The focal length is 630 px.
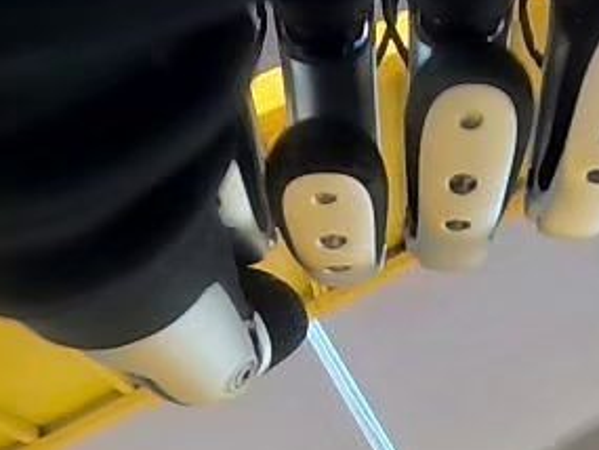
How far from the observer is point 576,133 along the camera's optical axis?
126mm

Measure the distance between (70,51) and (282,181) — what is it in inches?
3.41

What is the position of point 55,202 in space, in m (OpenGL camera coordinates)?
(-0.026, 0.002, -0.075)

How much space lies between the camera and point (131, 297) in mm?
89

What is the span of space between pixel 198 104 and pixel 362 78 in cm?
7.5

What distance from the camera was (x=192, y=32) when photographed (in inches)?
2.79

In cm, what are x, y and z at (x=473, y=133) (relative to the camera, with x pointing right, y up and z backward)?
(3.7, 1.9, -13.3)

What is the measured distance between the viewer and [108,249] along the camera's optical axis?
0.267ft

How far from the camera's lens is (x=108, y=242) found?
0.265ft

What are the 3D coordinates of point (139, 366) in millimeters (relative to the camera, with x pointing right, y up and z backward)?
(-34, -30, -140)

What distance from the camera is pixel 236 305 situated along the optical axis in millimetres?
141

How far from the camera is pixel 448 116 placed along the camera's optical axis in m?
0.132

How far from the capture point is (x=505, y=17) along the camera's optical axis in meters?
0.129

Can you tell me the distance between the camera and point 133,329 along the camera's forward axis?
0.129 metres
